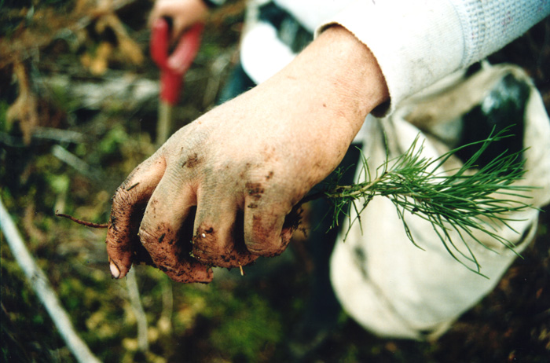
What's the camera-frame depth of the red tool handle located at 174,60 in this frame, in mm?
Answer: 582 millimeters from the camera.
